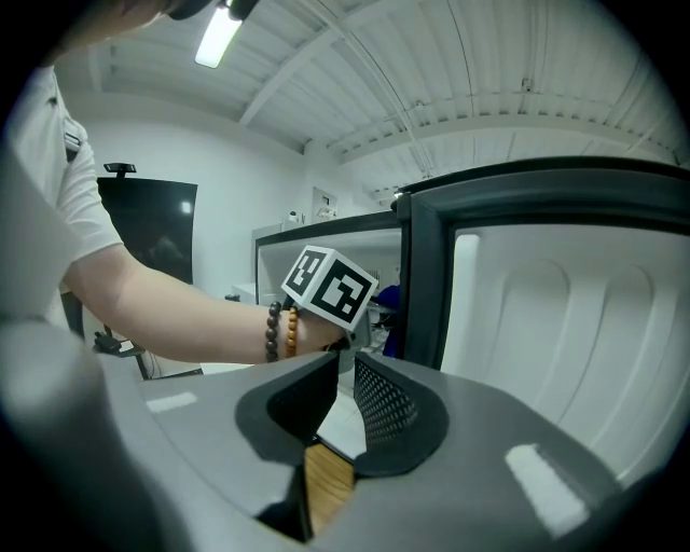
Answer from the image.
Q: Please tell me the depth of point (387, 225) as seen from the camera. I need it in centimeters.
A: 17.4 centimeters.
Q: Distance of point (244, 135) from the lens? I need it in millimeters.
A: 1327 millimeters.
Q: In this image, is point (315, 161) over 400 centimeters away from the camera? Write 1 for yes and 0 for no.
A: 0
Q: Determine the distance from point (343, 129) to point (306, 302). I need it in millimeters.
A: 2495 millimeters.
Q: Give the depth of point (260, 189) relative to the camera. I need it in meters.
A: 1.592 meters.
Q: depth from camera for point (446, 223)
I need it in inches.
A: 3.4 inches.
